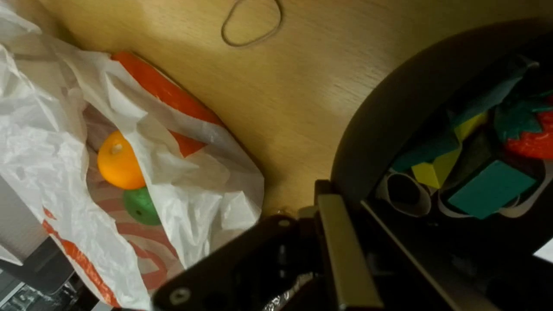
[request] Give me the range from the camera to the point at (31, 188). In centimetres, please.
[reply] roughly 37.9 centimetres
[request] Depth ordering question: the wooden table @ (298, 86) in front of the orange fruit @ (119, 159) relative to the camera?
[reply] yes
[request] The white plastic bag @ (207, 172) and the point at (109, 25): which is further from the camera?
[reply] the point at (109, 25)
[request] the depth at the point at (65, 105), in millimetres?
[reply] roughly 318 millimetres
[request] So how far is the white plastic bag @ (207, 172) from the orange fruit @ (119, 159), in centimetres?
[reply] roughly 15.1 centimetres
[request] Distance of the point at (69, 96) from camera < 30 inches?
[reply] yes
